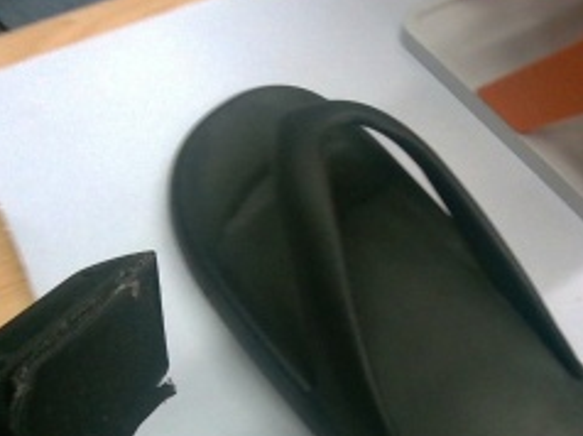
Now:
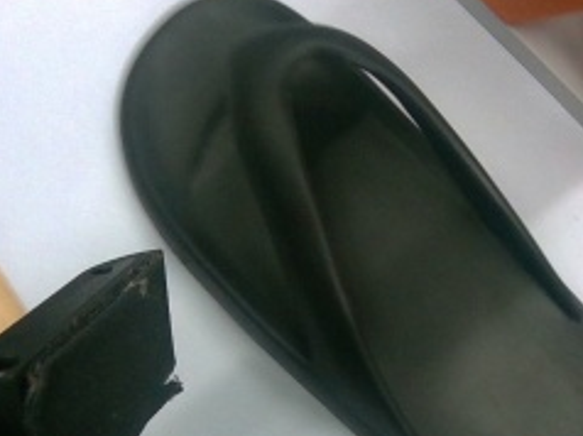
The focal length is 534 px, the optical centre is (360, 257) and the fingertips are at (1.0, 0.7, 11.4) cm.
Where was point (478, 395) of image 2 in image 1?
out of view
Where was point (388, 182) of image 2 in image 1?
[404, 243]
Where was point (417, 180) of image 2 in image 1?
[431, 244]
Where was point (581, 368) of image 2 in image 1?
out of view
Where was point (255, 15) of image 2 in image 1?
[301, 102]
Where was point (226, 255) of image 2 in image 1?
[249, 289]
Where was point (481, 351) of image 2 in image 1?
[486, 404]
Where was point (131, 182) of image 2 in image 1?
[172, 227]
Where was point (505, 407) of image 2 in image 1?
out of view
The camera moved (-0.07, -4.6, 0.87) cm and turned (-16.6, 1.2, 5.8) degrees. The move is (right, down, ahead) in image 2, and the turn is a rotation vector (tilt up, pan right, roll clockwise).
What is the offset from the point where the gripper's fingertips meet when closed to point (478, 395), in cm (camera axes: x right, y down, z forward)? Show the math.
Match in image 1: out of view, so can't triangulate
Depth by eye: about 20.1 cm
Right of the camera = (x - centre x) * depth / focal length = (478 - 360) * 20.1 / 534 = 4.4 cm
Down from the camera = (y - centre y) * depth / focal length = (395 - 257) * 20.1 / 534 = 5.2 cm
Offset = (right, down, depth) - fingertips = (4.4, 5.2, 20.1) - (1.0, 0.7, 11.4) = (3.4, 4.5, 8.7) cm
Between the fingers? no
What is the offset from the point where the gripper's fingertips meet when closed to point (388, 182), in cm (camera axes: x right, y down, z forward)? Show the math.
Match in image 1: (404, 243)
Lens distortion: small
With the camera's turn undone = (404, 243) rotated by (16.6, -1.2, -5.8) degrees = (385, 79)
Shift in y = 79 - 182 = -103 px
Pixels from centre = 79 - 257 = -178 px
Depth = (focal length * move down - pixels from centre * move ahead) / shift = (534 * (-4.6) - (-178) * 0.87) / (-103) = (-2456.4 - (-154.86)) / (-103) = -2301.54 / (-103) = 22.3 cm
Right of the camera = (x - centre x) * depth / focal length = (388 - 360) * 22.3 / 534 = 1.2 cm
Down from the camera = (y - centre y) * depth / focal length = (182 - 257) * 22.3 / 534 = -3.1 cm
Offset = (right, down, depth) - fingertips = (1.2, -3.1, 22.3) - (1.0, 0.7, 11.4) = (0.2, -3.8, 10.9) cm
Between the fingers? no
